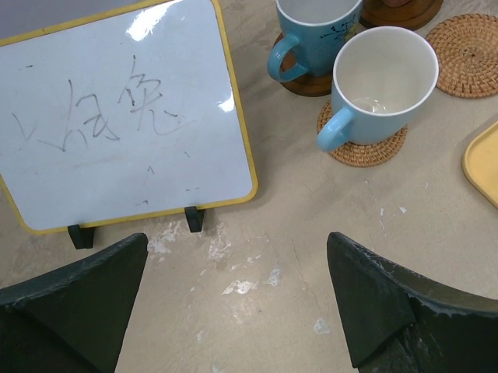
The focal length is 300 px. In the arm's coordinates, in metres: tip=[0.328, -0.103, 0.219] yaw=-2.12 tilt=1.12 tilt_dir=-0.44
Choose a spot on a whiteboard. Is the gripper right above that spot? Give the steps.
Whiteboard: pixel (123, 126)
Going straight down, the gripper lands at: (283, 259)
Gap right in the image ≈ -0.155 m
Gap up in the image ≈ 0.135 m
Image right, in the arm's axes = (cos(yaw), sin(yaw)) = (cos(-2.12), sin(-2.12)) = (-0.522, -0.853)
Image up, in the arm's axes = (-sin(yaw), cos(yaw)) = (0.853, -0.522)
Move = gap right * image right + gap up * image up = -0.155 * (-0.522, -0.853) + 0.135 * (0.853, -0.522) = (0.196, 0.062) m
Goal = tip + move = (0.328, -0.103) + (0.196, 0.062) = (0.524, -0.041) m
Length of the move = sqrt(0.196^2 + 0.062^2) = 0.206 m
Lined up (within 0.02 m)? 0.206 >= 0.02, so no
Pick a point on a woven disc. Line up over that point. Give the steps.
Woven disc: pixel (464, 40)
Going straight down, the gripper lands at: (283, 259)
Gap right in the image ≈ 0.219 m
Gap up in the image ≈ 0.245 m
Image right, in the arm's axes = (cos(yaw), sin(yaw)) = (cos(-2.12), sin(-2.12)) = (-0.522, -0.853)
Image up, in the arm's axes = (-sin(yaw), cos(yaw)) = (0.853, -0.522)
Move = gap right * image right + gap up * image up = 0.219 * (-0.522, -0.853) + 0.245 * (0.853, -0.522) = (0.095, -0.315) m
Goal = tip + move = (0.328, -0.103) + (0.095, -0.315) = (0.423, -0.418) m
Length of the move = sqrt(0.095^2 + (-0.315)^2) = 0.329 m
Lined up before the move (within 0.02 m)? 0.329 >= 0.02, so no
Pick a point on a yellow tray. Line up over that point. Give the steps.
Yellow tray: pixel (479, 162)
Going straight down, the gripper lands at: (283, 259)
Gap right in the image ≈ 0.212 m
Gap up in the image ≈ 0.097 m
Image right, in the arm's axes = (cos(yaw), sin(yaw)) = (cos(-2.12), sin(-2.12)) = (-0.522, -0.853)
Image up, in the arm's axes = (-sin(yaw), cos(yaw)) = (0.853, -0.522)
Move = gap right * image right + gap up * image up = 0.212 * (-0.522, -0.853) + 0.097 * (0.853, -0.522) = (-0.028, -0.231) m
Goal = tip + move = (0.328, -0.103) + (-0.028, -0.231) = (0.300, -0.334) m
Length of the move = sqrt((-0.028)^2 + (-0.231)^2) = 0.233 m
Lined up before the move (within 0.02 m)? 0.233 >= 0.02, so no
